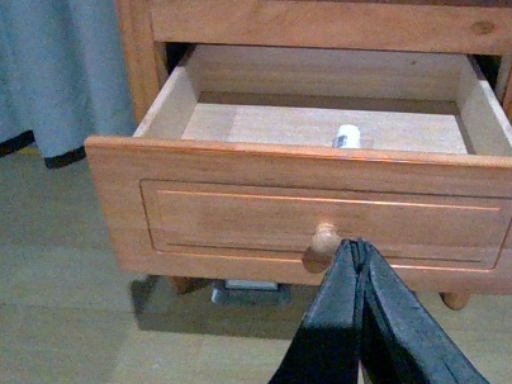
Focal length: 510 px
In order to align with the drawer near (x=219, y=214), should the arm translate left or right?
left

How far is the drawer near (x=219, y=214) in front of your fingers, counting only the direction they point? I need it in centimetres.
about 24.6 centimeters

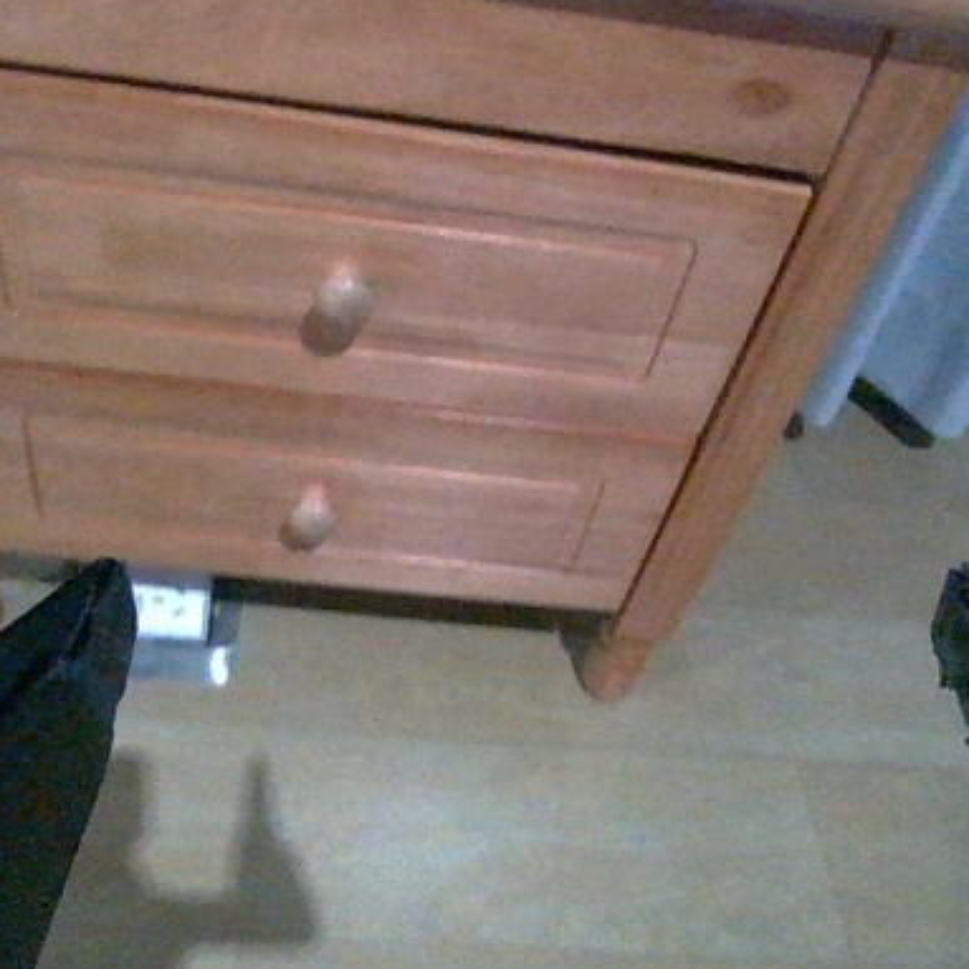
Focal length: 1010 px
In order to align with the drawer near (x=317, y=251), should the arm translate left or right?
left

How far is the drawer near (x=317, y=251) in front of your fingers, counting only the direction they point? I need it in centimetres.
about 31.1 centimeters

